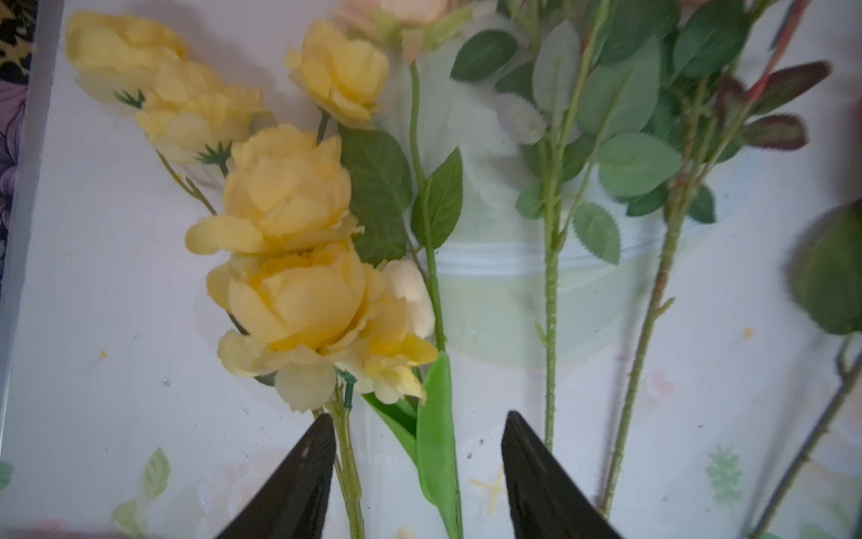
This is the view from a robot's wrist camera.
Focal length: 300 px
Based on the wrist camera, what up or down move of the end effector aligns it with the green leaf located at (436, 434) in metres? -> Offset is 0.067 meters down.
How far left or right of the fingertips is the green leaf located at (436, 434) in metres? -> For the green leaf located at (436, 434): 0.008 meters to the right.
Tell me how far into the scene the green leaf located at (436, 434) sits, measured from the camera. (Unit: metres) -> Its depth is about 0.166 meters.
